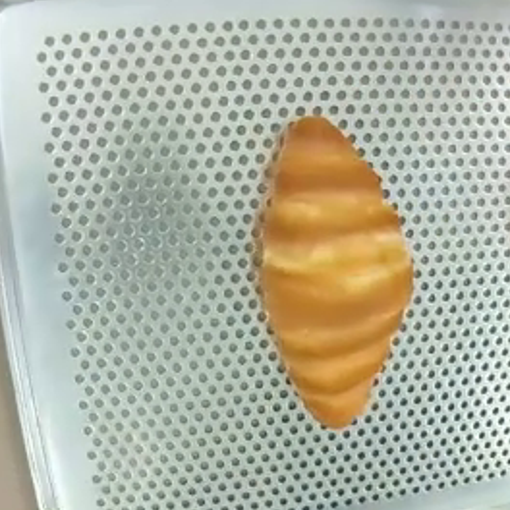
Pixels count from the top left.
### What's the span of the golden croissant-shaped bread at x=337, y=259 along its longest direction?
5.6 inches.

### Before I do anything, I need to know how wide the golden croissant-shaped bread at x=337, y=259 is.
2.7 inches.

### The golden croissant-shaped bread at x=337, y=259 — depth?
11.6 inches.

